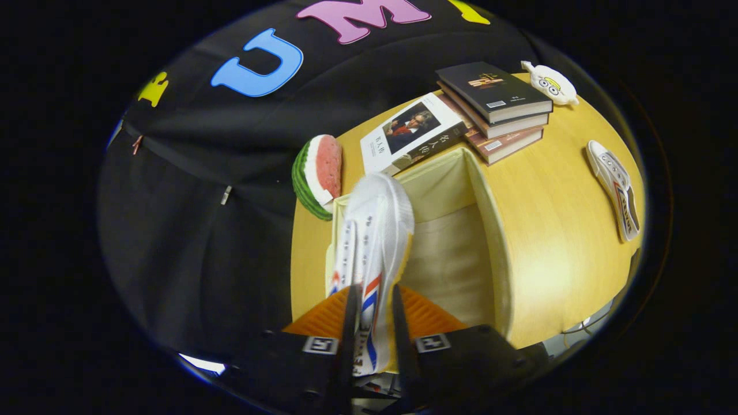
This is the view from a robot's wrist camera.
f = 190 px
viewer distance to pixel (382, 255) - 136 millimeters
depth excess of pixel (361, 163) over pixel (440, 249) - 205 millimeters
further back: pixel (509, 225) or pixel (474, 125) - pixel (474, 125)
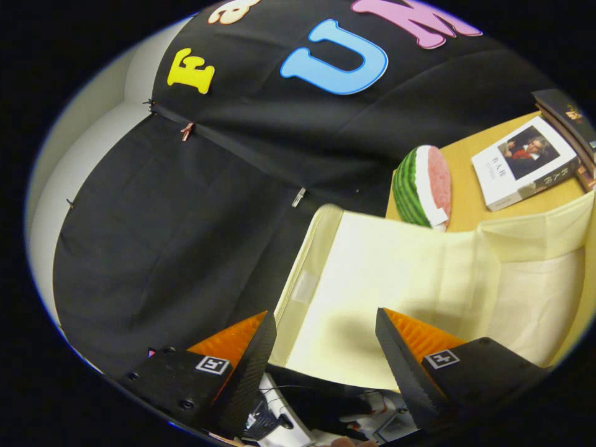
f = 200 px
viewer distance to pixel (483, 191) - 293 millimeters
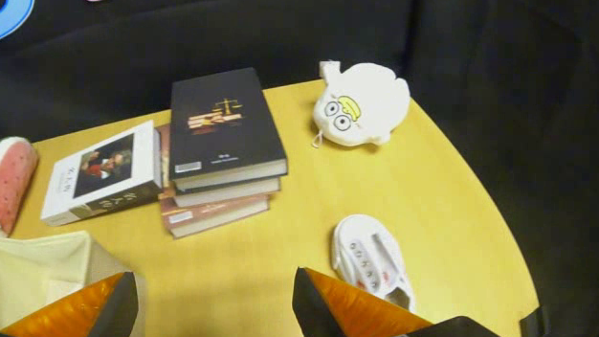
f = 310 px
viewer distance to pixel (362, 7) - 780 millimeters
